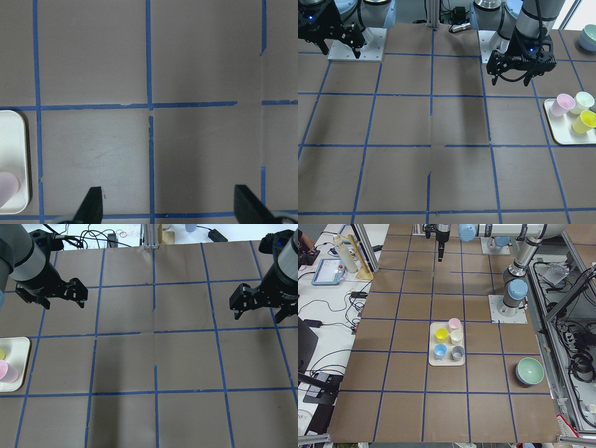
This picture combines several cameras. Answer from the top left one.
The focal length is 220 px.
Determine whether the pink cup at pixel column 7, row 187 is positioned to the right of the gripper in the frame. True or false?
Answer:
False
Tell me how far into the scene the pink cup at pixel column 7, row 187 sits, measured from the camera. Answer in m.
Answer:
0.424
